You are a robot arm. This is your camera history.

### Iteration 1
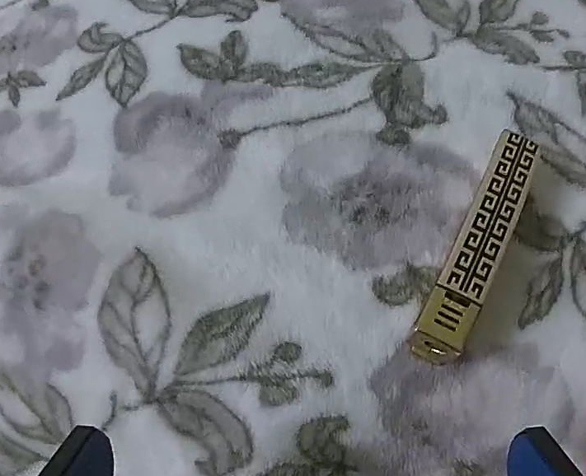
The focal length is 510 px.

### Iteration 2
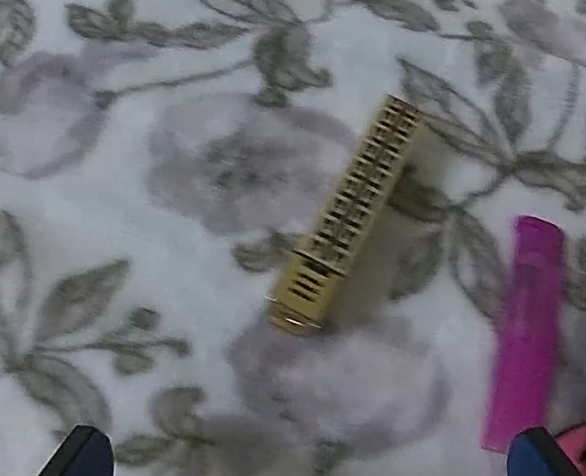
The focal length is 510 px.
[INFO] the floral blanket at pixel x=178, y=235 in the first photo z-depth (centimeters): 17.2
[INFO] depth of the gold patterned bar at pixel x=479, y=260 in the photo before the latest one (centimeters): 14.1

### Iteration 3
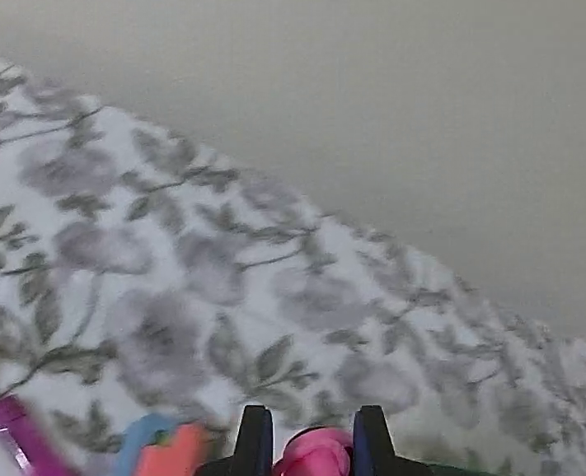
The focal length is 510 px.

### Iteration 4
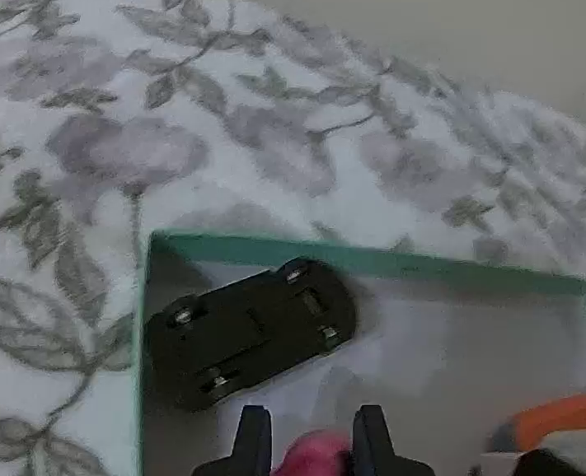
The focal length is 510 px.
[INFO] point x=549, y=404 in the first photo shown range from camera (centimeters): 13.9
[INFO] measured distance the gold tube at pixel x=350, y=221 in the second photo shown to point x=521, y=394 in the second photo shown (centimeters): 7.4
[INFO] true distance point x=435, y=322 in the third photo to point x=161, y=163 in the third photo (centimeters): 26.0
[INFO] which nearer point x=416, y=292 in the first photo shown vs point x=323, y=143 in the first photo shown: point x=416, y=292 in the first photo shown
